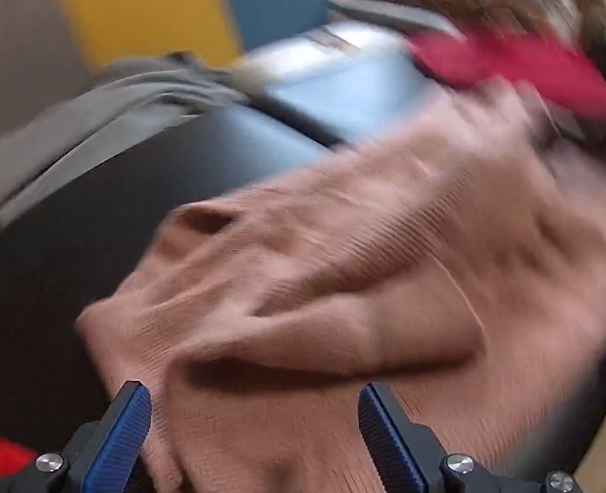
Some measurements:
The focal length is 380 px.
closer one? the point at x=116, y=162 / the point at x=131, y=264
Reply in plain English.
The point at x=131, y=264.
depth from camera for the point at x=439, y=234
Reply in plain English.
21.4 cm from the camera.
How far apart are the point at x=131, y=264 and the point at x=439, y=234 in real space, point to point? Reply in plain English.
Around 24.1 cm, point to point.
